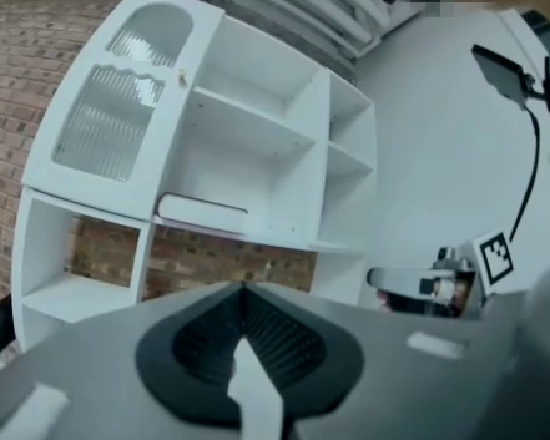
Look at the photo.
**How much greater is the camera distance to the point at [221, 141] than to the point at [137, 116], in centimeters?**
Just about 33.9 centimeters.

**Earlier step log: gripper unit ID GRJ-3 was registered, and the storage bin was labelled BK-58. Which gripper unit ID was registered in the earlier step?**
The registered gripper unit ID was GRJ-3.

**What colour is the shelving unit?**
The shelving unit is white.

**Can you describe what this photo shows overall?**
A wide-angle view looks over a grey surface toward a piece of furniture with open compartments and a door with a ribbed glass panel. Black gripper parts fill the bottom centre, and a brick-patterned wall is visible on the left. On the right there are some small objects, a black-and-white square marker and a dark device with a cable.

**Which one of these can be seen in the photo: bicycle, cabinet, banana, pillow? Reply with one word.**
Cabinet

